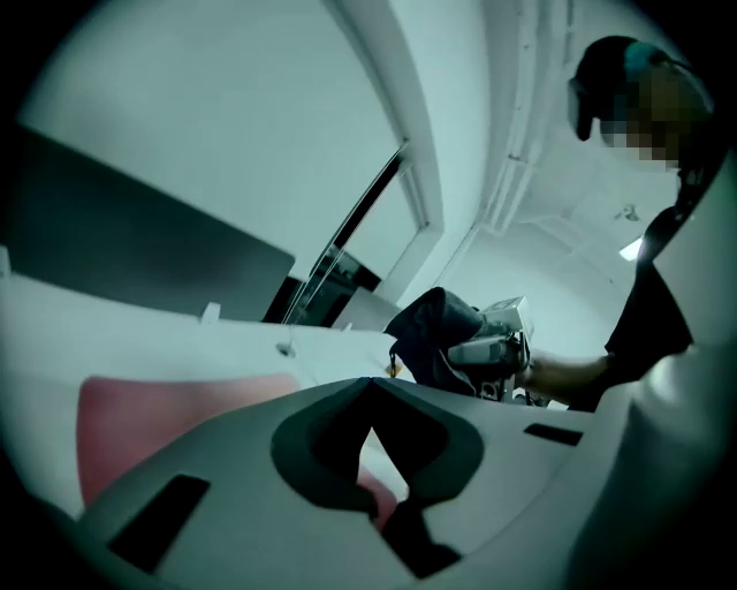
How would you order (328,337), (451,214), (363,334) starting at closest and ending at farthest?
(328,337)
(363,334)
(451,214)

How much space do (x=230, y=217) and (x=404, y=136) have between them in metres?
0.849

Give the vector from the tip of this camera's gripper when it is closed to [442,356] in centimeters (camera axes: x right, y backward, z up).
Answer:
(6.8, -5.6, -0.9)

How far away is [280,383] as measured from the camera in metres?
0.358

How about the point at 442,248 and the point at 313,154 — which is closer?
the point at 313,154

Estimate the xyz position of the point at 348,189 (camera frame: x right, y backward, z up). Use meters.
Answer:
(-0.086, -0.660, 0.448)

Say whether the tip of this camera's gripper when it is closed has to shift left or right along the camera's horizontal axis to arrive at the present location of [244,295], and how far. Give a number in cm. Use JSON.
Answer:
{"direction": "left", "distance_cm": 32.8}

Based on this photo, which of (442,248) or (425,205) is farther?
(442,248)

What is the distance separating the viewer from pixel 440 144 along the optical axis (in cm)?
65.9

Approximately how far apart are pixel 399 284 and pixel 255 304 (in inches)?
46.46

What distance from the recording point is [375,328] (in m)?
1.200

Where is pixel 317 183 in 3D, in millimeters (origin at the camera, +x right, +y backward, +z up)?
(-186, -548, 405)

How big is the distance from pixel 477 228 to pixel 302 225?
2.541 meters

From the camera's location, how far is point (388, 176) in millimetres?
850

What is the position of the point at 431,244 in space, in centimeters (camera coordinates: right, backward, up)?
(52.9, -139.4, 43.5)

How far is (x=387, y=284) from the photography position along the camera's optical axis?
4.890 feet

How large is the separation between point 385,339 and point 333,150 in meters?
1.167

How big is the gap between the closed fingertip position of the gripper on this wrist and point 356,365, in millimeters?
600

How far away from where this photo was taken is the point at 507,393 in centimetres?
17.7

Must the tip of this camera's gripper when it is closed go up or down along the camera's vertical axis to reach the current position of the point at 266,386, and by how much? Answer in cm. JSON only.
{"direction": "down", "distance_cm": 14.5}

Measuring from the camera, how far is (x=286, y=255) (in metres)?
0.422

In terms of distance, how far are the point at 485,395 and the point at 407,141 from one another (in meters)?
1.045

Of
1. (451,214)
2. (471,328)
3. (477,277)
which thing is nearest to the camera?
(471,328)

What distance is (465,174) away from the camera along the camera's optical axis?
1.069m

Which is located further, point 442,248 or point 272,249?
point 442,248

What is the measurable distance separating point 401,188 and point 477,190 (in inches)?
47.61

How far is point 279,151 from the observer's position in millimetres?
390
